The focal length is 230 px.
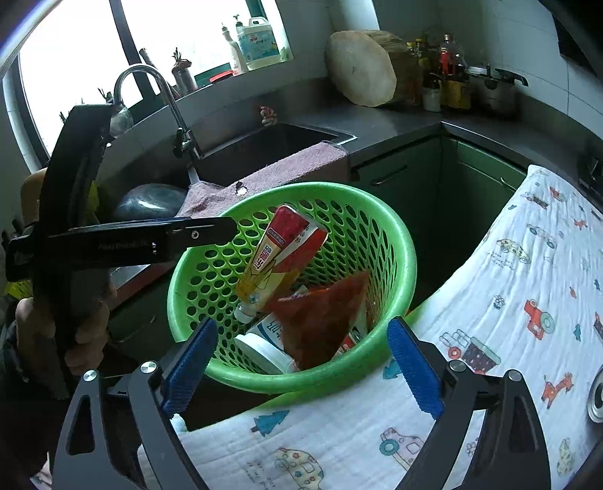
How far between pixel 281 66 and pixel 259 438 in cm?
98.0

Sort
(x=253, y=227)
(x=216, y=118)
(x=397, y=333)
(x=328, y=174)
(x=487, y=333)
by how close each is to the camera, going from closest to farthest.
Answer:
(x=397, y=333) < (x=487, y=333) < (x=253, y=227) < (x=328, y=174) < (x=216, y=118)

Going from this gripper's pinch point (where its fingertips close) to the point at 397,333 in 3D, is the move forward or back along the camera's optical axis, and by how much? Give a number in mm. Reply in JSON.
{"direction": "back", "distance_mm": 27}

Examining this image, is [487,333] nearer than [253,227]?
Yes

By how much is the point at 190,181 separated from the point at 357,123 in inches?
18.47

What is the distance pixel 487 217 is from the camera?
50.4 cm

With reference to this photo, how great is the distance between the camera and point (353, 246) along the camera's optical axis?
0.327 meters

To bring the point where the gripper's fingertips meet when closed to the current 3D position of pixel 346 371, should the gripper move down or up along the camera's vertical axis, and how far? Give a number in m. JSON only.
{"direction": "down", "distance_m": 0.042}

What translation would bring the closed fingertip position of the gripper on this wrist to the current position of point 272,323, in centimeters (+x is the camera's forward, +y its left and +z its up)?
(16.1, 3.7, -5.0)

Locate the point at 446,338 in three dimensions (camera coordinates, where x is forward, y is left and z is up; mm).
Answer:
(146, -113, -63)

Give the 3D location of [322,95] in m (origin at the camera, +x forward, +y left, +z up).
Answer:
(0.770, -0.089, 0.647)

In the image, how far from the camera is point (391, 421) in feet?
0.390

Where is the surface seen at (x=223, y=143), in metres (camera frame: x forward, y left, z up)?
(0.710, 0.270, 0.396)

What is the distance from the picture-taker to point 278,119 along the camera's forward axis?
713mm

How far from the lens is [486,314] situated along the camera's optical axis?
0.145 m

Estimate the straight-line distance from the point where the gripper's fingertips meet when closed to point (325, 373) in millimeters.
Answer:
48

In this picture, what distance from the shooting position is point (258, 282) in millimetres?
292

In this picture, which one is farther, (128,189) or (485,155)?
(128,189)

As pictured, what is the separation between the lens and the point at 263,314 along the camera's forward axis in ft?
1.031

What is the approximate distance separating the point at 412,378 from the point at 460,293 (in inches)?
4.95

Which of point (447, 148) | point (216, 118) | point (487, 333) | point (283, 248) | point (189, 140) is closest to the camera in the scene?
point (487, 333)

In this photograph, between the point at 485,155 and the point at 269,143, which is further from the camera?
the point at 269,143

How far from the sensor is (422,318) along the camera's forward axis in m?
0.164

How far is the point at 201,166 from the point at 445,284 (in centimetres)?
72.3

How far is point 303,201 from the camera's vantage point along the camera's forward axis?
32.4 cm

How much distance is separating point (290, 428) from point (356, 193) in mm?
254

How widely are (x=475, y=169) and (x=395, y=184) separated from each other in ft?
0.828
